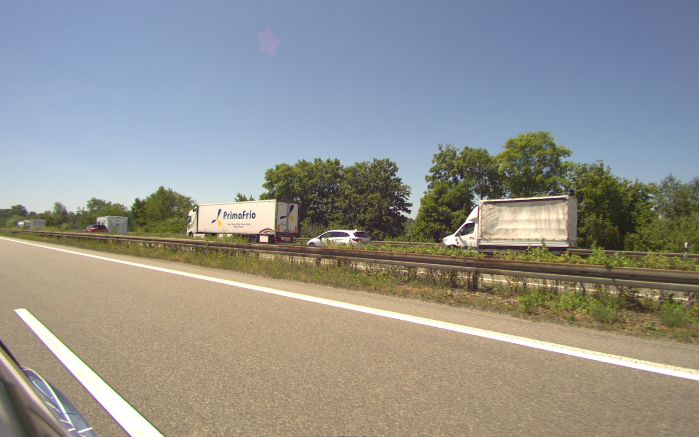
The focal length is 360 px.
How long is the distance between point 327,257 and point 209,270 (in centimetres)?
442

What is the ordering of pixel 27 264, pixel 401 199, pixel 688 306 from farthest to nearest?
pixel 401 199 → pixel 27 264 → pixel 688 306

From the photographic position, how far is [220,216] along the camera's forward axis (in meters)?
36.6

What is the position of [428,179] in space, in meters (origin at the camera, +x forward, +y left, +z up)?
(37.55, -8.71, 3.83)

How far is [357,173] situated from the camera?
41.7 m

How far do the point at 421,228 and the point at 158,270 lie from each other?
26.9m

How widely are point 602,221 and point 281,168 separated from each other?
37622mm

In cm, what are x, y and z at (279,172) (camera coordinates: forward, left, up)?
(4711, 842, 560)

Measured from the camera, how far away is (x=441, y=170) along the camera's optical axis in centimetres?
3471

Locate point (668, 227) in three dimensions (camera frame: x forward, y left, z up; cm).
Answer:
(2402, -2145, -62)

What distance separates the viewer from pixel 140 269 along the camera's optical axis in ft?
38.7

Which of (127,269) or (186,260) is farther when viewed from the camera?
(186,260)

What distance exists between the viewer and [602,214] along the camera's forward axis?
16.6 meters

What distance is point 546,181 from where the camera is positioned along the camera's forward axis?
1104 inches

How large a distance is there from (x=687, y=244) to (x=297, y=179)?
36170 millimetres

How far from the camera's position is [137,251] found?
18.4 meters

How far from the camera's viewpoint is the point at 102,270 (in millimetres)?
11979

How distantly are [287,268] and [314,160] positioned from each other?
3833 centimetres

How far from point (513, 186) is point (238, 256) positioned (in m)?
24.2

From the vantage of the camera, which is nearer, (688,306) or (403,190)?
(688,306)

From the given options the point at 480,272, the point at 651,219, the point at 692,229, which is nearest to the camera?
the point at 480,272

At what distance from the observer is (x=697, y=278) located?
5.31 m

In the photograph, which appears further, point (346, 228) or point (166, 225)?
point (166, 225)
